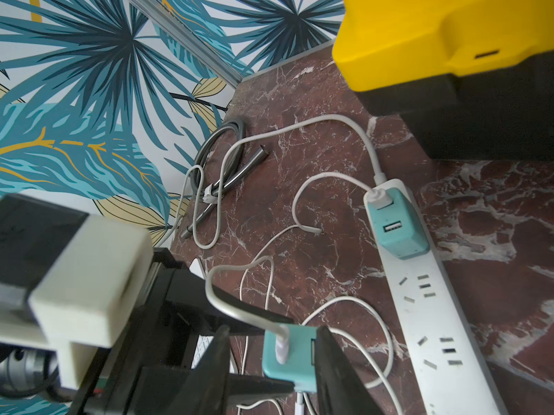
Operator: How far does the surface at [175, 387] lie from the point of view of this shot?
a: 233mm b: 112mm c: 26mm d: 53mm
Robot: b
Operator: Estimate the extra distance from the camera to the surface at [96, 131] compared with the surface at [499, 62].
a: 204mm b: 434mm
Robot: b
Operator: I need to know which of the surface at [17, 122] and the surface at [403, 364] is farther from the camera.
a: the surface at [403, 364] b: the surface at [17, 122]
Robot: b
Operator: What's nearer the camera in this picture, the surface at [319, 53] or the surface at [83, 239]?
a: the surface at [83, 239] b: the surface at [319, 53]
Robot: a
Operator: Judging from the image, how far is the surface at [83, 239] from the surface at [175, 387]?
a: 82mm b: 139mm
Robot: a
